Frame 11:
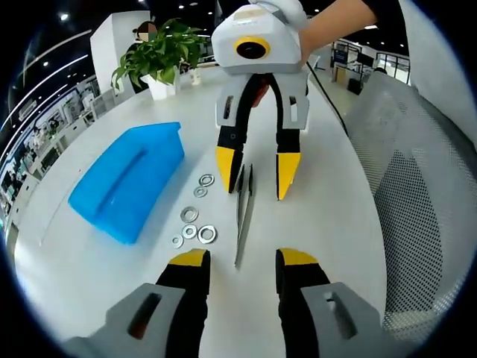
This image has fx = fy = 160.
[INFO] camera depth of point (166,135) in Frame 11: 0.173m
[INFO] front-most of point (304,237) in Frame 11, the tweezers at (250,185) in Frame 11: point (304,237) in Frame 11
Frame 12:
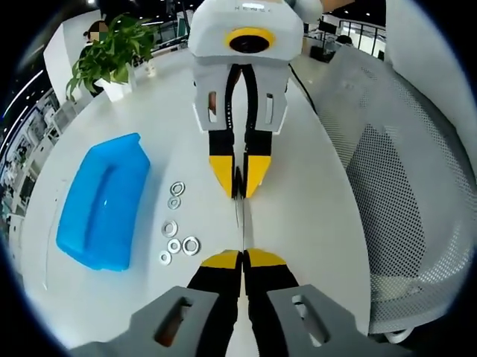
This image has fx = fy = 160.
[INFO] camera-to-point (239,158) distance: 0.197m
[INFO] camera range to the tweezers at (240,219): 0.152m
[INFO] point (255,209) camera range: 0.157m
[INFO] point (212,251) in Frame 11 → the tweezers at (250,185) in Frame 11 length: 0.082m
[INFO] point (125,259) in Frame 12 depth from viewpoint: 0.117m
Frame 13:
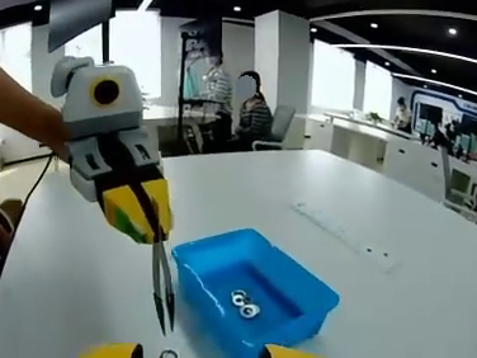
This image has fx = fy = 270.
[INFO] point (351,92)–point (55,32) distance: 5.990m
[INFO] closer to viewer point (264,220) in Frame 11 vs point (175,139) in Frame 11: point (264,220) in Frame 11
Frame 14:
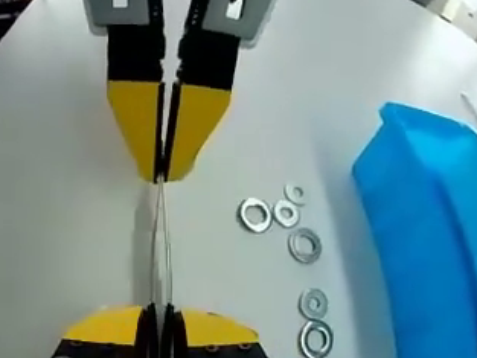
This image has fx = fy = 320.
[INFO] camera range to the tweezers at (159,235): 0.143m
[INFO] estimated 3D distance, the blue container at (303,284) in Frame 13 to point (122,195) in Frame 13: 0.218m
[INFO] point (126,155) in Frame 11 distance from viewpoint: 0.215m
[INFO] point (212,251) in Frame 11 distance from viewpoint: 0.126m
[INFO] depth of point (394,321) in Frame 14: 0.153m
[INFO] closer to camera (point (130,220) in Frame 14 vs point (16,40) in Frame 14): point (130,220) in Frame 14
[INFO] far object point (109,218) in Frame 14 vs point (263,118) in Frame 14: point (263,118) in Frame 14
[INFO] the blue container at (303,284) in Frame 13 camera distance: 0.281m
